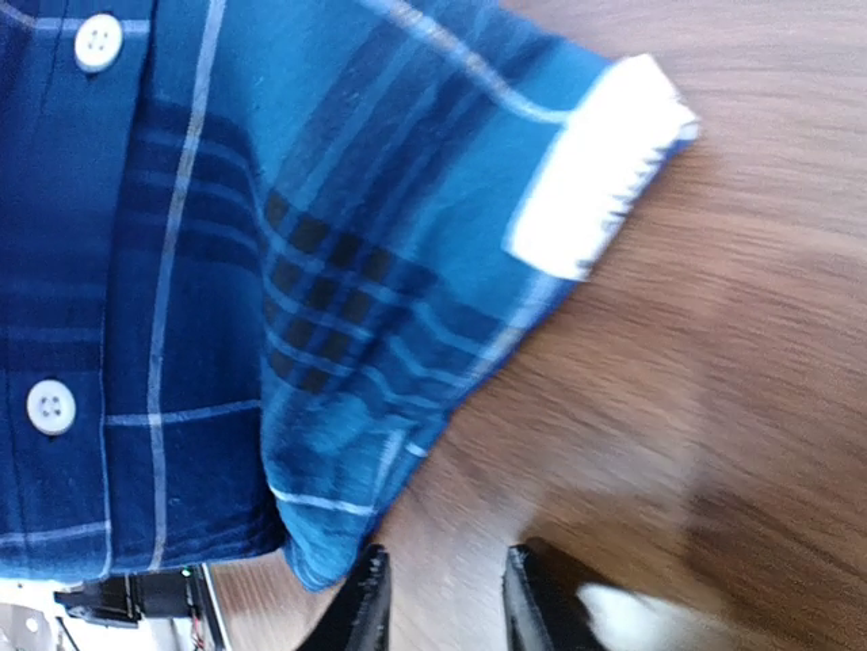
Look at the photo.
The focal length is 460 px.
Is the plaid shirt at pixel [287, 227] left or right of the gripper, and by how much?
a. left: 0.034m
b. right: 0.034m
a. left: 0.034m
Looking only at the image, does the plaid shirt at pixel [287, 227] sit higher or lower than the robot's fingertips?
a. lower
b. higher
b. higher
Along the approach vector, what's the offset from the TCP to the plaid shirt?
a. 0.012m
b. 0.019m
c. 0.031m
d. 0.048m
c. 0.031m
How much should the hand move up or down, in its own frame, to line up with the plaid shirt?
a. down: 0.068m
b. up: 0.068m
b. up: 0.068m
